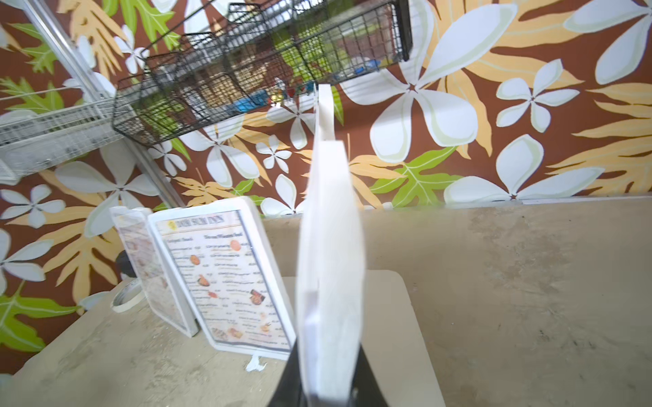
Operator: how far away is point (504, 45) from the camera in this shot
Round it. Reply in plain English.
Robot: From the lens, point (504, 45) is about 0.33 metres away.
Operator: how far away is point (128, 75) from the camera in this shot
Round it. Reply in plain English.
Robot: From the lens, point (128, 75) is about 0.60 metres away.
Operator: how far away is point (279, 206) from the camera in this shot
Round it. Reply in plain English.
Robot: From the lens, point (279, 206) is about 0.68 metres away.
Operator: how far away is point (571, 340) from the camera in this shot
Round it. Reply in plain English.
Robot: From the lens, point (571, 340) is about 0.24 metres away.
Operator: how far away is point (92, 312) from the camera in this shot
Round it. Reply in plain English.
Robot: From the lens, point (92, 312) is about 0.57 metres away.
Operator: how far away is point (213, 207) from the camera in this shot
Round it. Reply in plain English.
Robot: From the lens, point (213, 207) is about 0.26 metres away.
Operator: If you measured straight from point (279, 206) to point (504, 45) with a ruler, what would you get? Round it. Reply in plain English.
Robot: Going straight from point (279, 206) to point (504, 45) covers 0.57 metres.
